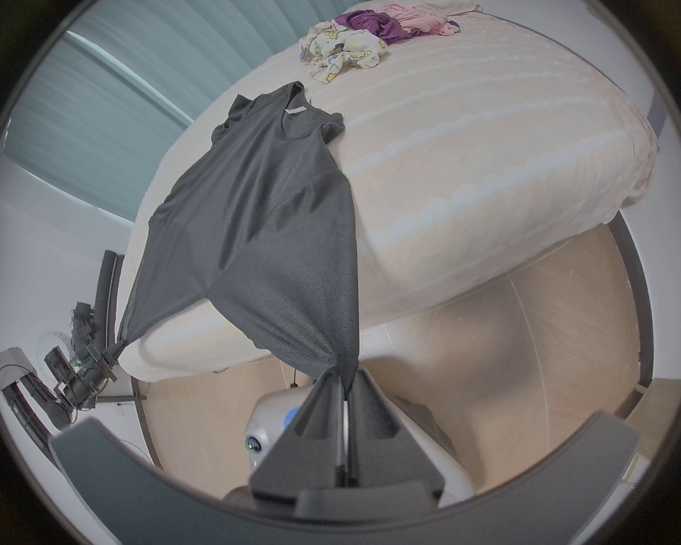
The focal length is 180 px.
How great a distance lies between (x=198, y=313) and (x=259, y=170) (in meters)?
0.205

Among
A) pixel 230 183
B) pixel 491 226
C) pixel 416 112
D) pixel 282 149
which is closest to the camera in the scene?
pixel 491 226

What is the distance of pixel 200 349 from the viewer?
8.90 inches

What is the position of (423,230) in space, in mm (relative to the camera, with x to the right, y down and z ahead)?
(65, -33, 134)

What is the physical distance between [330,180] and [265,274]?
0.104 m

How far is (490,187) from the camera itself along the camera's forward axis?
118mm

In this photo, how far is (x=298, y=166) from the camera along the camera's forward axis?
17.4 centimetres

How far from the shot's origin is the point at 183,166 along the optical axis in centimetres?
44.1

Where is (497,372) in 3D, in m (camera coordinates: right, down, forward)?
(0.426, 0.271, 0.366)

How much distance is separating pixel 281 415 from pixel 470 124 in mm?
541

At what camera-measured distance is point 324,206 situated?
0.153 m

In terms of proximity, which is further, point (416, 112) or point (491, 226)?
point (416, 112)

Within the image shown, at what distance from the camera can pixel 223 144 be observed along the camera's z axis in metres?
0.307

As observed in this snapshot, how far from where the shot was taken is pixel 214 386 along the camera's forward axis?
72.3 centimetres

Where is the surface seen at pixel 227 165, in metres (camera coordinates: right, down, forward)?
(-0.199, -0.189, 0.264)

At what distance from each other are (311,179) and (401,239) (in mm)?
97

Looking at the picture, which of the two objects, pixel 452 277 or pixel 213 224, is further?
pixel 213 224

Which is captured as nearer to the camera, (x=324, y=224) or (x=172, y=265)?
(x=324, y=224)

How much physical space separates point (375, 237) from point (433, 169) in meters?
0.081

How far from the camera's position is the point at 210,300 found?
0.607 feet

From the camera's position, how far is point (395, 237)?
0.138 m

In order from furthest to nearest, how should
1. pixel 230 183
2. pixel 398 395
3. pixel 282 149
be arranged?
pixel 398 395 > pixel 230 183 > pixel 282 149

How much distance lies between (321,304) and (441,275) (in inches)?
4.80
